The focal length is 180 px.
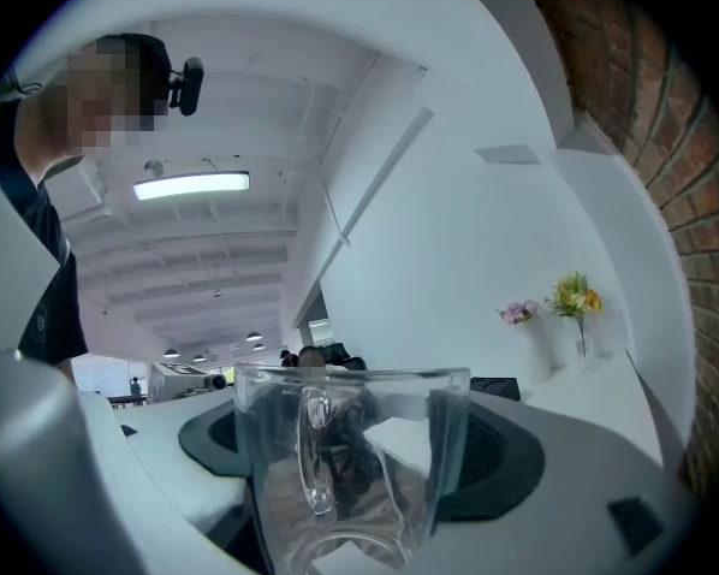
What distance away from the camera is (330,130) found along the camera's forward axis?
1.548 meters

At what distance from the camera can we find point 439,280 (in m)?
0.930

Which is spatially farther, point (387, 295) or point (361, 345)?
point (361, 345)

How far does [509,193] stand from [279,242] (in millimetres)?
3829

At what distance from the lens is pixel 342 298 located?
1.969m

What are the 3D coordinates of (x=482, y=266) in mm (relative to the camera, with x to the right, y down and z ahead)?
(546, -96, 720)

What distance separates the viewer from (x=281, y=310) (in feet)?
16.780

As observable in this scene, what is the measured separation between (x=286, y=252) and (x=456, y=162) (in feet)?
12.547

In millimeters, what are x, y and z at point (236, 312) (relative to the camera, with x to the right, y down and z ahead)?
(-3525, 691, 4577)

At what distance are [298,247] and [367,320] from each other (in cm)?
205.6

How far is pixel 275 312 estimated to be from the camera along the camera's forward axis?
5166mm

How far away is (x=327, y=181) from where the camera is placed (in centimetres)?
181.1

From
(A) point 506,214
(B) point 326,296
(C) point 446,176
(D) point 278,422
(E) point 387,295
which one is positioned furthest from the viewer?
(B) point 326,296

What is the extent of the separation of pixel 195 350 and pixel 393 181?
6.710m

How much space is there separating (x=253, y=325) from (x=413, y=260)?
537.6 centimetres

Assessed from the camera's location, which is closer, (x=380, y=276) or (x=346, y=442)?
(x=346, y=442)

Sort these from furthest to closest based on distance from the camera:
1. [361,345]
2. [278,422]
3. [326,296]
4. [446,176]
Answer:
1. [326,296]
2. [361,345]
3. [446,176]
4. [278,422]

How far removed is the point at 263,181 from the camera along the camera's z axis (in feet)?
6.835

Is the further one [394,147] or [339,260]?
[339,260]

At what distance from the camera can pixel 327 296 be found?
232.3 centimetres

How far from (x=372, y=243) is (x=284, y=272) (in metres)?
3.584

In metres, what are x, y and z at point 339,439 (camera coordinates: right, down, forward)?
(-0.008, 0.063, 0.061)

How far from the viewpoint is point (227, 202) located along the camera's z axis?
2.178 metres
